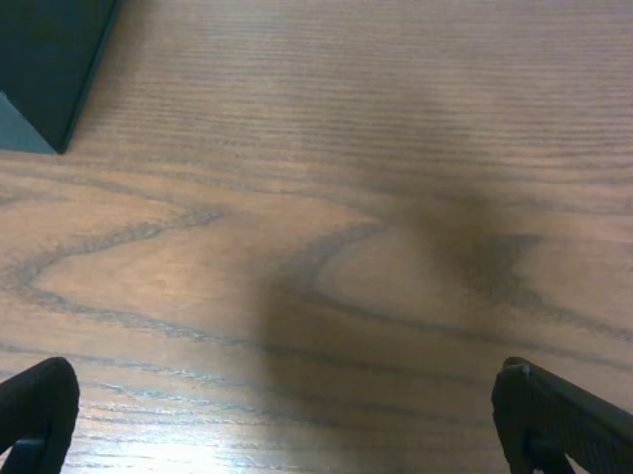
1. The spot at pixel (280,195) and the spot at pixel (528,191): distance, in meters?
0.13m.
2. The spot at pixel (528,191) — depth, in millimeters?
232mm.
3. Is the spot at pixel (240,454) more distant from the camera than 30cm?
No.
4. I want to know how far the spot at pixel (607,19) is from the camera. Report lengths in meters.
0.28m.
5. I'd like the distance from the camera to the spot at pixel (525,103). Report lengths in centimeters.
25cm.
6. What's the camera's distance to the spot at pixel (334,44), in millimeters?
265mm.
